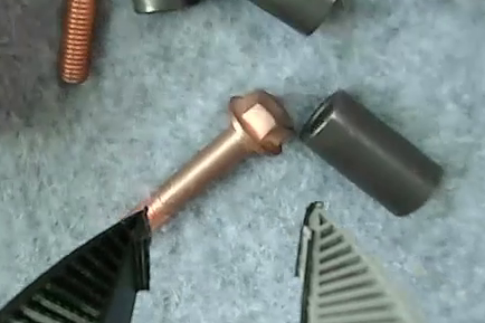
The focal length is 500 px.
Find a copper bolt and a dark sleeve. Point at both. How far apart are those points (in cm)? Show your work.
Copper bolt: at (210, 163), depth ≈ 14.5 cm
Dark sleeve: at (372, 154), depth ≈ 12.9 cm
Gap across the image ≈ 4.0 cm
Depth gap = 14.5 - 12.9 = 1.6 cm
Distance = √(gap across the image² + depth gap²) = √(4.0² + 1.6²) = 4.3 cm
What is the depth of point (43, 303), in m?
0.10
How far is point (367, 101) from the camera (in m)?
0.14
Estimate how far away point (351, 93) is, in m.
0.14
